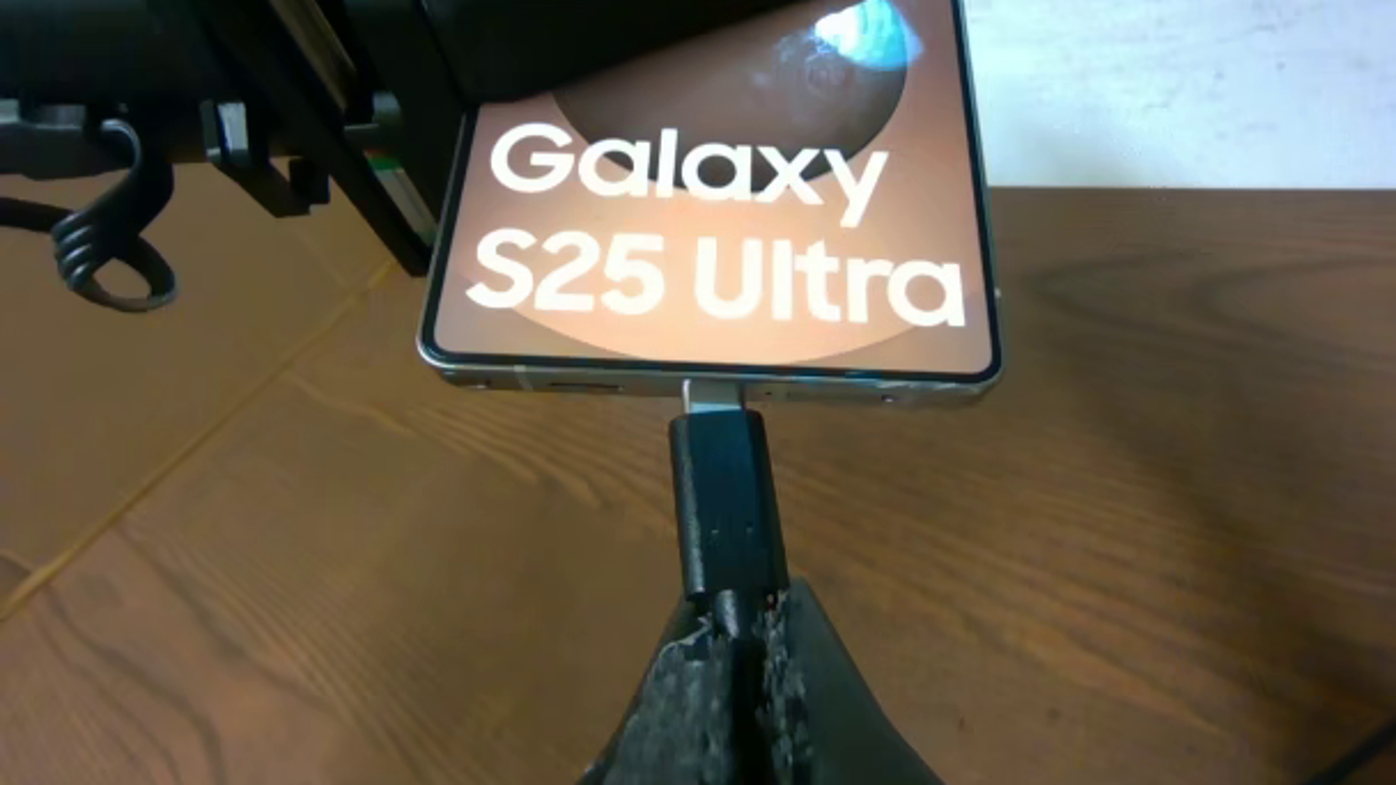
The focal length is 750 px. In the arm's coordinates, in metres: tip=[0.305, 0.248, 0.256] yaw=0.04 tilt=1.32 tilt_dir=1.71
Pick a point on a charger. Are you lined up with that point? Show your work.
Charger: pixel (724, 501)
Going straight down, the gripper lands at: (726, 644)
Gap right in the image ≈ 0.005 m
Gap up in the image ≈ 0.010 m
Image right, in the arm's axes = (cos(yaw), sin(yaw)) = (cos(0.04), sin(0.04)) = (0.999, 0.040)
Image up, in the arm's axes = (-sin(yaw), cos(yaw)) = (-0.040, 0.999)
Move = gap right × image right + gap up × image up = 0.005 × (0.999, 0.040) + 0.010 × (-0.040, 0.999) = (0.005, 0.010) m
New position = tip + move = (0.305, 0.248) + (0.005, 0.010) = (0.310, 0.258) m
Distance to move = √(0.005² + 0.010²) = 0.011 m
Lined up (within 0.02 m)? 0.011 < 0.02, so yes
